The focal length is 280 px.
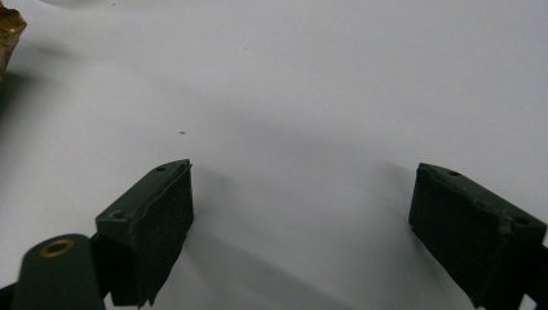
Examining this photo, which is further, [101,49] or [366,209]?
[101,49]

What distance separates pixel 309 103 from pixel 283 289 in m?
0.076

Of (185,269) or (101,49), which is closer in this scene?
(185,269)

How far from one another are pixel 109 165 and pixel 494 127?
16.2cm

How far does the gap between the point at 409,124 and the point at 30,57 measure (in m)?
0.180

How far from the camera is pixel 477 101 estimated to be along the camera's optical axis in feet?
0.425

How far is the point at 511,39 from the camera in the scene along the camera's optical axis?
0.501ft

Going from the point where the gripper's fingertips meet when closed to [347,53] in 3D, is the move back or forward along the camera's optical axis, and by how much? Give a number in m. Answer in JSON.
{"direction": "forward", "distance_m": 0.030}

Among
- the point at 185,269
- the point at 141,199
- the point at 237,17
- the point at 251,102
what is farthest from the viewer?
the point at 237,17

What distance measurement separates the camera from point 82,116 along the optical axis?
11.9cm

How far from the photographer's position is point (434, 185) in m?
0.073

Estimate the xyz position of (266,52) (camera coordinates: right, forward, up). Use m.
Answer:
(-0.003, 0.141, 0.052)

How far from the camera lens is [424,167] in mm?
78

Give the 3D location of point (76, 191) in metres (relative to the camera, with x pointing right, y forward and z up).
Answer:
(-0.073, 0.103, -0.014)

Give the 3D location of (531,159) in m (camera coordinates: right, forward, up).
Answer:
(0.107, 0.115, -0.002)

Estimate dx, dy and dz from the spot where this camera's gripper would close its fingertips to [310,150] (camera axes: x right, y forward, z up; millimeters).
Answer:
(6, 2, 8)

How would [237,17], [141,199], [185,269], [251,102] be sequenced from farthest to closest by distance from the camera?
[237,17]
[251,102]
[185,269]
[141,199]

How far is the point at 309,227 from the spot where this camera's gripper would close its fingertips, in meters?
0.024

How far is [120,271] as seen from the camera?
5.9 centimetres

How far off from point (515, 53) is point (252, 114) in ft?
0.468

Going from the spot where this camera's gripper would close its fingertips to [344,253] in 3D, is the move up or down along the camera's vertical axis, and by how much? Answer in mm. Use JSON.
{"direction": "down", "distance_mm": 27}

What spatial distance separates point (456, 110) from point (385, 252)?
76mm

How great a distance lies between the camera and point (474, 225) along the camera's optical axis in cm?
6.1

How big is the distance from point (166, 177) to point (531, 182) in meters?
0.135

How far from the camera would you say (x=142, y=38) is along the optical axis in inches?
5.66

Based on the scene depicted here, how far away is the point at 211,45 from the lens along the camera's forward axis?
0.468ft
